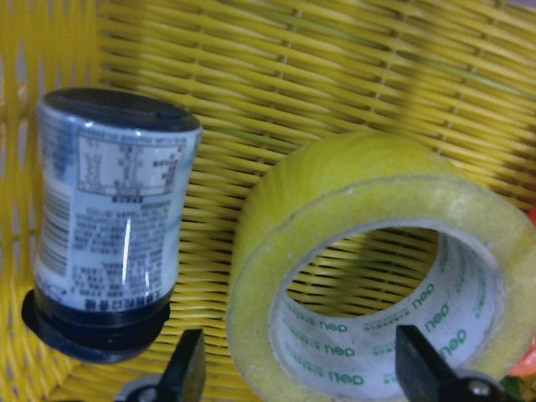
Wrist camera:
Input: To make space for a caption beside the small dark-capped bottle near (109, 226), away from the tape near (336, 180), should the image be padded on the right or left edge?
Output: left
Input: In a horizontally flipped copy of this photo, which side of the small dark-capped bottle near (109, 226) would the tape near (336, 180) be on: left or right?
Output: left
